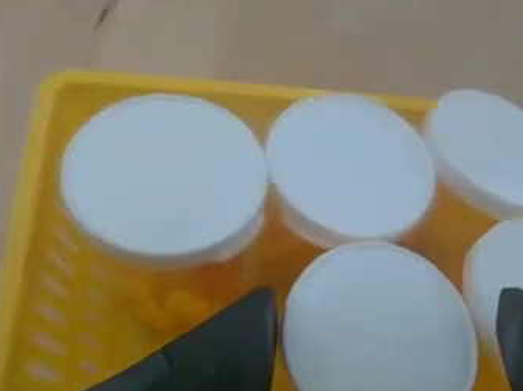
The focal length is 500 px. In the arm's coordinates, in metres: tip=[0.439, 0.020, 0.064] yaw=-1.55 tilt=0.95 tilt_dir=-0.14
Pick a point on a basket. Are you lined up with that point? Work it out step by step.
Basket: pixel (25, 346)
Going straight down, the gripper lands at: (385, 319)
Offset right in the image ≈ -0.076 m
Offset up in the image ≈ -0.005 m
Image right, in the arm's axes = (cos(yaw), sin(yaw)) = (cos(-1.55), sin(-1.55)) = (0.021, -1.000)
Image up, in the arm's axes = (-sin(yaw), cos(yaw)) = (1.000, 0.021)
Move = offset right × image right + offset up × image up = -0.076 × (0.021, -1.000) + (-0.005) × (1.000, 0.021) = (-0.007, 0.076) m
New position = tip + move = (0.439, 0.020) + (-0.007, 0.076) = (0.432, 0.096) m
Length of the move = √((-0.007)² + 0.076²) = 0.076 m
Lined up (within 0.02 m)? 0.076 ≥ 0.02, so no
